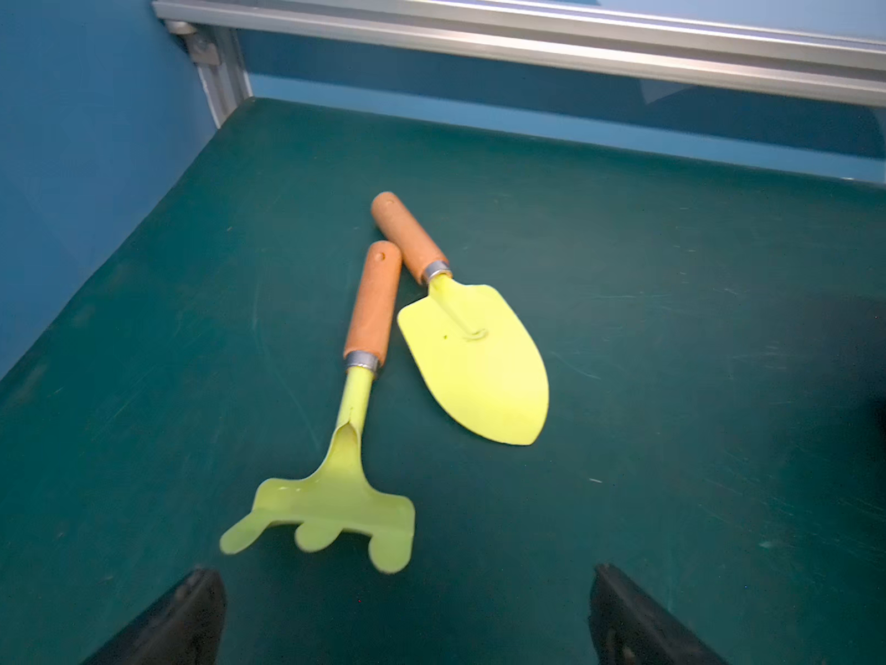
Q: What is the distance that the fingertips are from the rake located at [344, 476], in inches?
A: 2.9
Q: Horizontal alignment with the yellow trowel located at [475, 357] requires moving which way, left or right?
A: right
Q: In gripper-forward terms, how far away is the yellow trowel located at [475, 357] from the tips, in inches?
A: 4.6
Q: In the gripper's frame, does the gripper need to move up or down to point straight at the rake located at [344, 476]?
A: down
